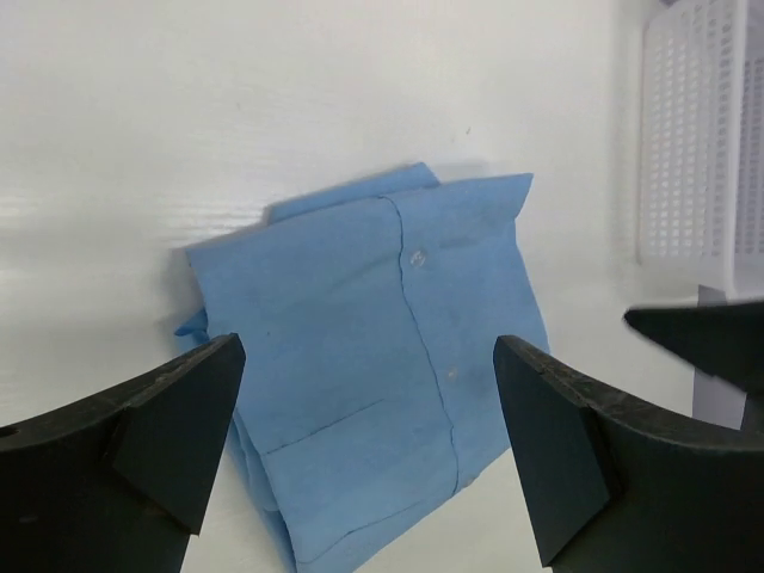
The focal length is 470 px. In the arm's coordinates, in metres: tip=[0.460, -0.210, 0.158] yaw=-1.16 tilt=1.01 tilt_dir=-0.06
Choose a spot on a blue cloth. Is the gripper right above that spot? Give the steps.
Blue cloth: at (370, 303)
Going straight down, the gripper lands at: (240, 319)
Gap right in the image ≈ 0.086 m
Gap up in the image ≈ 0.005 m
Image right, in the arm's axes = (cos(yaw), sin(yaw)) = (cos(-1.16), sin(-1.16)) = (0.399, -0.917)
Image up, in the arm's axes = (-sin(yaw), cos(yaw)) = (0.917, 0.399)
Move = gap right * image right + gap up * image up = 0.086 * (0.399, -0.917) + 0.005 * (0.917, 0.399) = (0.039, -0.077) m
Goal = tip + move = (0.460, -0.210) + (0.039, -0.077) = (0.499, -0.287) m
Length of the move = sqrt(0.039^2 + (-0.077)^2) = 0.086 m
Lined up (within 0.02 m)? 0.086 >= 0.02, so no
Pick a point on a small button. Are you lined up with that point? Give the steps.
Small button: at (418, 259)
Going straight down, the gripper lands at: (240, 319)
Gap right in the image ≈ 0.124 m
Gap up in the image ≈ 0.033 m
Image right, in the arm's axes = (cos(yaw), sin(yaw)) = (cos(-1.16), sin(-1.16)) = (0.399, -0.917)
Image up, in the arm's axes = (-sin(yaw), cos(yaw)) = (0.917, 0.399)
Move = gap right * image right + gap up * image up = 0.124 * (0.399, -0.917) + 0.033 * (0.917, 0.399) = (0.080, -0.101) m
Goal = tip + move = (0.460, -0.210) + (0.080, -0.101) = (0.540, -0.311) m
Length of the move = sqrt(0.080^2 + (-0.101)^2) = 0.129 m
Lined up (within 0.02 m)? 0.129 >= 0.02, so no
